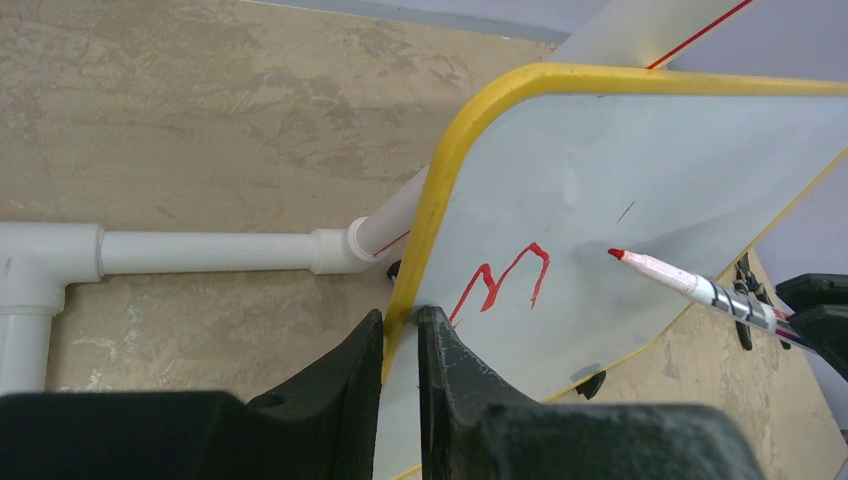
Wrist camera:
[request] Is the marker at pixel (x=708, y=294) within a radius of 15 cm around the gripper fingertips? Answer yes or no.
[reply] Yes.
[request] Follow the gripper's pointing line: does it get within 5 cm of the board at pixel (x=649, y=162)? Answer yes or no.
[reply] No.
[request] how far do I still have to push forward to be even with the board at pixel (x=649, y=162)
(in centimetres)
[reply] 4.6
